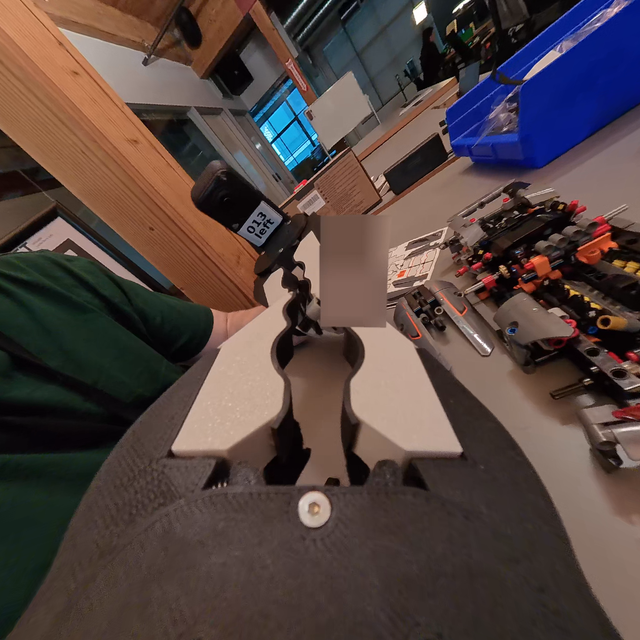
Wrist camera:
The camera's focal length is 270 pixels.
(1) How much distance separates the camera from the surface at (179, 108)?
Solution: around 3.491 meters
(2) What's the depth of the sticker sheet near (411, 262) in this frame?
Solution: around 0.395 meters
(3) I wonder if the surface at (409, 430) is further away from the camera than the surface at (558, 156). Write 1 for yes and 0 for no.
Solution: 0
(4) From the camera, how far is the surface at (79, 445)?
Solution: around 0.263 meters
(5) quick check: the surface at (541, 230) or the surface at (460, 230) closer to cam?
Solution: the surface at (541, 230)
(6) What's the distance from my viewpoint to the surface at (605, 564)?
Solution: around 0.115 meters
